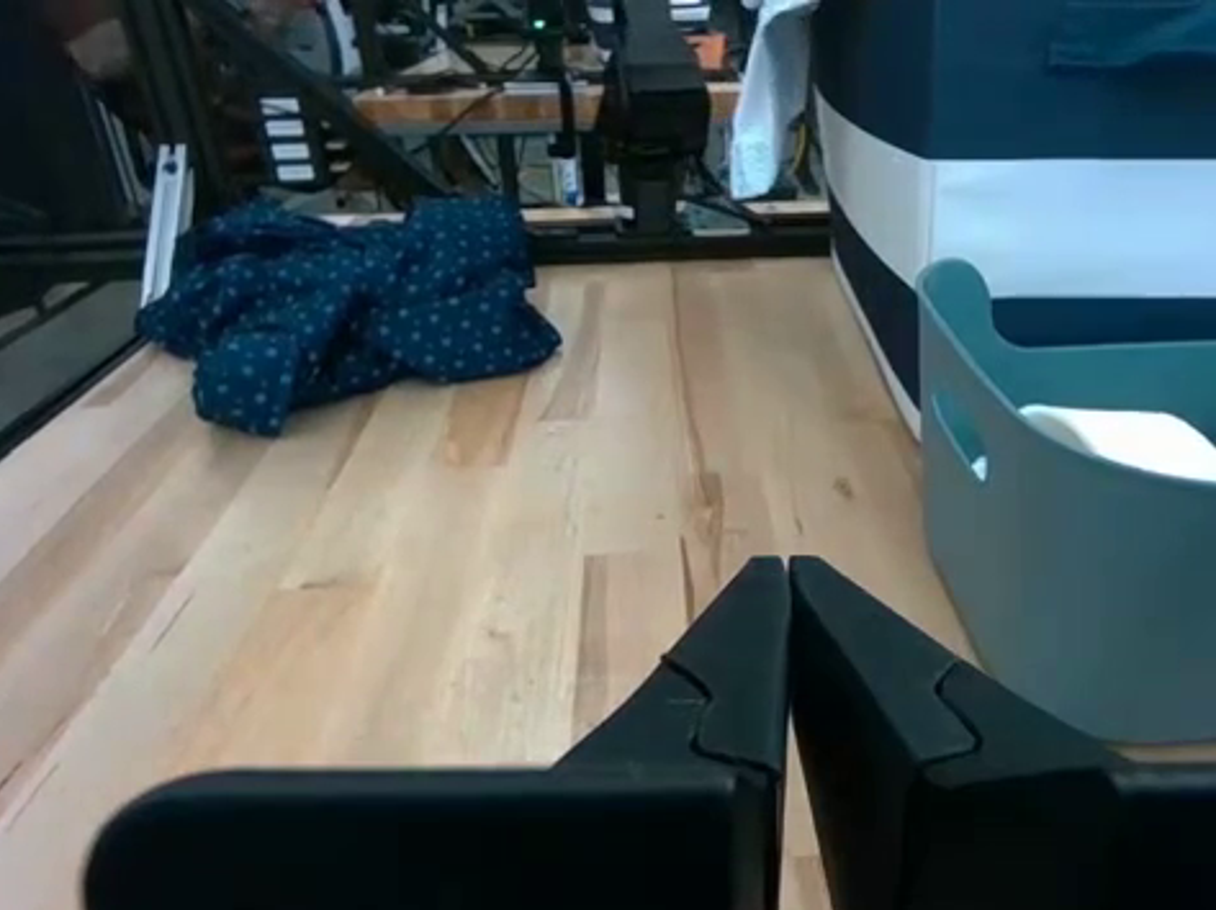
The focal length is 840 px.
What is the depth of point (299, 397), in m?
0.467
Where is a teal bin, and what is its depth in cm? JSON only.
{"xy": [1186, 607], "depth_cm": 23.7}
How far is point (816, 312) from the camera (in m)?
0.620
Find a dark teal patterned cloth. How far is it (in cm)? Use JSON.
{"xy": [312, 309], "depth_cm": 47.3}
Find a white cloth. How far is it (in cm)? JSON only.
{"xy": [775, 68], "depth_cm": 50.3}
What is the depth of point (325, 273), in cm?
49.8
